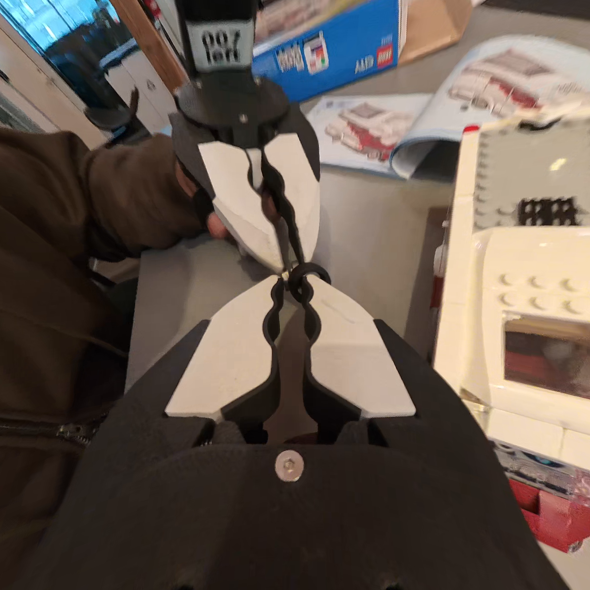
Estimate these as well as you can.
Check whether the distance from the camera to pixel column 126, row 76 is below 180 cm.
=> nope
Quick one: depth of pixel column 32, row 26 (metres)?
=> 2.977
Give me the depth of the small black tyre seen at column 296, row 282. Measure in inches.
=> 5.4
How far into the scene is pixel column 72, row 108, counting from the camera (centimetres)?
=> 281.3
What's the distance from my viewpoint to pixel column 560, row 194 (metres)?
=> 0.103
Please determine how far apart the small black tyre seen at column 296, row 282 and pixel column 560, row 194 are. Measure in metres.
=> 0.120
